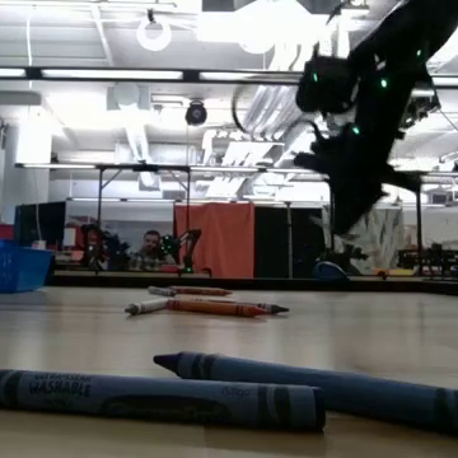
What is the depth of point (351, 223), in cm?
54.8
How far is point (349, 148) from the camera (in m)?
0.524
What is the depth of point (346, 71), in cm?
52.0
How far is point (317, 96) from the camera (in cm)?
54.0
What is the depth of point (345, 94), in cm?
52.7
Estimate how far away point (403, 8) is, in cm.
48.3
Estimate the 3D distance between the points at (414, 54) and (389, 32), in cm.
4.0
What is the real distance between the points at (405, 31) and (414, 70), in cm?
4.5
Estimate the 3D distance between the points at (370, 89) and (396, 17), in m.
0.083
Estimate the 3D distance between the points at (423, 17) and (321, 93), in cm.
13.0
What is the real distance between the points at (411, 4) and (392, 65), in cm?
6.9
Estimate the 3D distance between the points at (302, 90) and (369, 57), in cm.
8.5
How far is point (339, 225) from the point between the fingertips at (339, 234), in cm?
1.5
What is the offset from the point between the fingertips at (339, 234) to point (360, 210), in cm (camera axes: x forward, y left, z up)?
-2.5, -1.8, 3.2
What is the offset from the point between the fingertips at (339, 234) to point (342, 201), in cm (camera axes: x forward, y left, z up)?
-1.9, 0.2, 4.4
